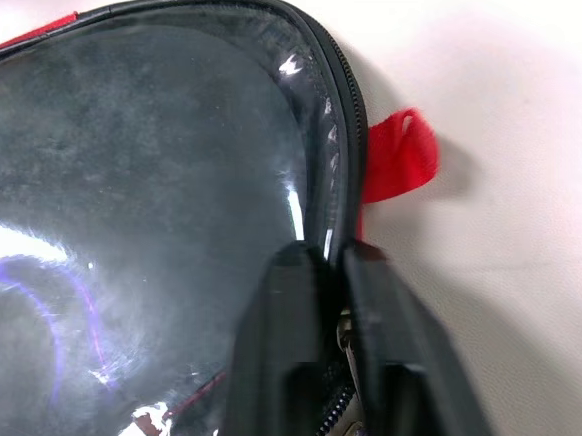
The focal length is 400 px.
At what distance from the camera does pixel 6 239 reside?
0.457ft

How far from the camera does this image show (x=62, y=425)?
10.6 cm

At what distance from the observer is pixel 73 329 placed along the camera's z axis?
11.7cm

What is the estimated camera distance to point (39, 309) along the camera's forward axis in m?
0.124

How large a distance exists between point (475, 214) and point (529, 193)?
0.016 m

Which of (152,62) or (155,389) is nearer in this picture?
(155,389)

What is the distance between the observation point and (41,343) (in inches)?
4.67

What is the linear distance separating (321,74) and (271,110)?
0.072ft

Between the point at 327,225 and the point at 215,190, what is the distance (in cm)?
4.3

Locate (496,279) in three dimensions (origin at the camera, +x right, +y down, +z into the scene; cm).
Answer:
(5.4, 1.6, 10.5)

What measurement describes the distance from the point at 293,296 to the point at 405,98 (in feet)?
0.291

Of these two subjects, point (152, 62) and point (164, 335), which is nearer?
point (164, 335)

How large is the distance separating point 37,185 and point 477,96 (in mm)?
158

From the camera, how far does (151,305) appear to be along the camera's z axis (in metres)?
0.110

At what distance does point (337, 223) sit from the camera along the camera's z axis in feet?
0.290

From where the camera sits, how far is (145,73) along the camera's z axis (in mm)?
152

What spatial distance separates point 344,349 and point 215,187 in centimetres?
6.3

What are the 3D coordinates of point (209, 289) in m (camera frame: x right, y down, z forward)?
(-0.022, 0.019, 0.107)

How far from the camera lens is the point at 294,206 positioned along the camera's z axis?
109 mm

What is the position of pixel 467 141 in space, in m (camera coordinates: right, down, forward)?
(0.054, -0.023, 0.121)
